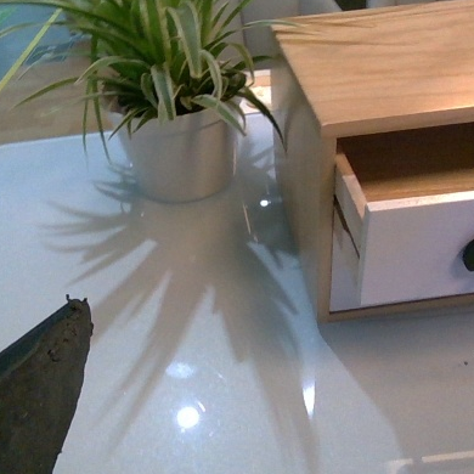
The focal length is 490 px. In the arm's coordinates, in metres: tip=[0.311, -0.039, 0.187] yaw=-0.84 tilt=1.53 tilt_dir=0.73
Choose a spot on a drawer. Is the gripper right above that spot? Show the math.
Drawer: at (463, 242)
Spot straight below the gripper: below the image
Error right in the image ≈ 0.116 m
Error up in the image ≈ 0.164 m
Image right, in the arm's axes = (cos(yaw), sin(yaw)) = (cos(-0.84), sin(-0.84)) = (0.667, -0.745)
Image up, in the arm's axes = (-sin(yaw), cos(yaw)) = (0.745, 0.667)
Move = error right × image right + error up × image up = 0.116 × (0.667, -0.745) + 0.164 × (0.745, 0.667) = (0.200, 0.023) m
New position = tip + move = (0.311, -0.039) + (0.200, 0.023) = (0.511, -0.016) m
Distance to move = √(0.200² + 0.023²) = 0.201 m
Lined up (within 0.02 m)? 0.201 ≥ 0.02, so no
